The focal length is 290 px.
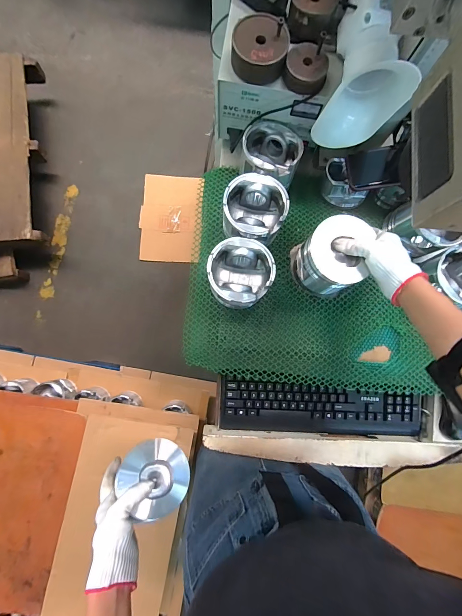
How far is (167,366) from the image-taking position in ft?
4.32

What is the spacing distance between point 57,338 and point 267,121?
1.26 m

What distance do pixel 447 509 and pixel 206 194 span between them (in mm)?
1334

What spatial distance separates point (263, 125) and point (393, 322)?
0.46 meters

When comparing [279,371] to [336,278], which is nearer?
[336,278]

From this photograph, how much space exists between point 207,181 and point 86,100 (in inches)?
53.48

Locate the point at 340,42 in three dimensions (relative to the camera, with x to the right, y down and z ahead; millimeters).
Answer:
(181, -438, 475)

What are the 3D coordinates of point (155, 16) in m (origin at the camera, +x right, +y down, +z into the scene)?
(-0.421, -1.626, 1.607)

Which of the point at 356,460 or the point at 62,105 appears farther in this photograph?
the point at 62,105

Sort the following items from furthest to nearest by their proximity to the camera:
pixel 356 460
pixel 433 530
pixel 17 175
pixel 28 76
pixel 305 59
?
pixel 28 76 > pixel 17 175 > pixel 433 530 > pixel 356 460 > pixel 305 59

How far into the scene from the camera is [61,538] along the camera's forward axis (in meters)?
0.77

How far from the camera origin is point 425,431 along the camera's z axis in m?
0.65

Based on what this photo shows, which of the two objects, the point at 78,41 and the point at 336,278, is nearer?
the point at 336,278

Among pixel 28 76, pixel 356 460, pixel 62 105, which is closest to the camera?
pixel 356 460

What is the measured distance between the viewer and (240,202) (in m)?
0.55

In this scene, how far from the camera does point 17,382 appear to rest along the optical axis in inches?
37.13

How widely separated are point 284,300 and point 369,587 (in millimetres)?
422

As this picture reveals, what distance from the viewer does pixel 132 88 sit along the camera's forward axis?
4.965ft

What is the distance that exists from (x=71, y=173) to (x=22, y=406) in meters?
1.12

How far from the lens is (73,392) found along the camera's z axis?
95.4 cm

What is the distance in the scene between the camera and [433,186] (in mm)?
200

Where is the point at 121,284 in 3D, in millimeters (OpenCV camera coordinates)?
(-515, -111, 1354)

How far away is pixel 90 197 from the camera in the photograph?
137.1 centimetres
